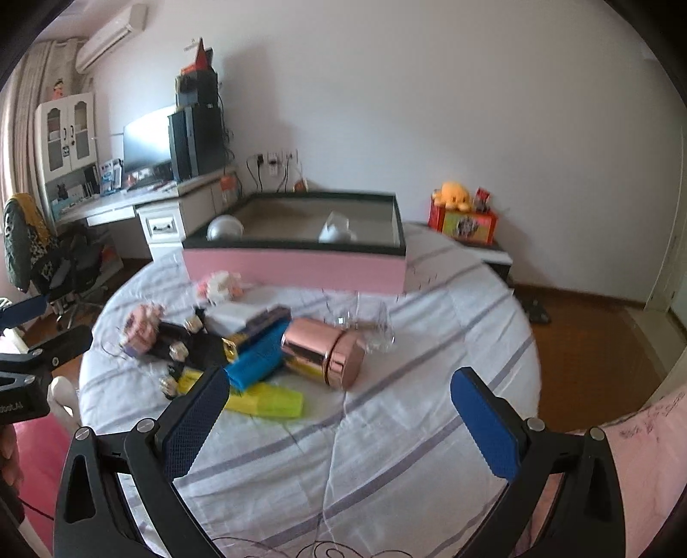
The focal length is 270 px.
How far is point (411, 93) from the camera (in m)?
0.994
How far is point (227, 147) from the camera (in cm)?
125.1
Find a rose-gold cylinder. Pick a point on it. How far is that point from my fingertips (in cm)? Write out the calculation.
Where the fingertips would meet: pixel (340, 367), depth ≈ 12.9 cm
Rose-gold cylinder: pixel (323, 353), depth ≈ 17.6 cm
Ahead = object depth − fingertip depth = 17.6 − 12.9 = 4.7 cm
Right of the fingertips ≈ -1.1 cm
Down from the fingertips ≈ 0.4 cm
Total distance = √(ahead² + right² + down²) = √(4.7² + (-1.1)² + 0.4²) = 4.8 cm
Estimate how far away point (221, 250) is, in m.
0.290
